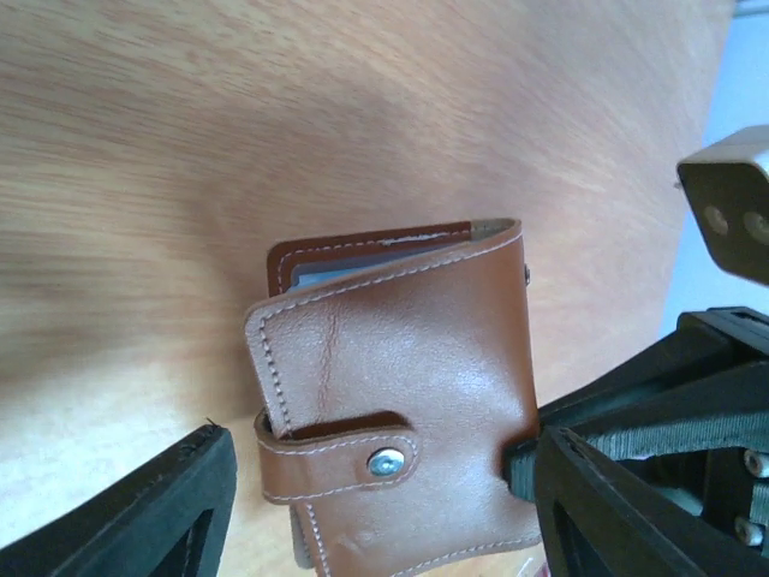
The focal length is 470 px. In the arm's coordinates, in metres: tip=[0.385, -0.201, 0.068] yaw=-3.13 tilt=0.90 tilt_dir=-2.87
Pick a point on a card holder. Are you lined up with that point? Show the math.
Card holder: pixel (391, 349)
Going straight down, the gripper lands at: (324, 422)
Offset right in the picture ≈ 0.016 m
Offset up in the picture ≈ 0.015 m
Picture right, in the arm's axes = (cos(yaw), sin(yaw)) = (cos(-3.13), sin(-3.13)) = (-1.000, -0.012)
Picture up, in the arm's axes = (-sin(yaw), cos(yaw)) = (0.012, -1.000)
Move = offset right × picture right + offset up × picture up = 0.016 × (-1.000, -0.012) + 0.015 × (0.012, -1.000) = (-0.016, -0.015) m
Target = tip + move = (0.385, -0.201) + (-0.016, -0.015) = (0.369, -0.216) m
Distance to move = √((-0.016)² + (-0.015)²) = 0.022 m
Lined up (within 0.02 m)? 0.022 ≥ 0.02, so no
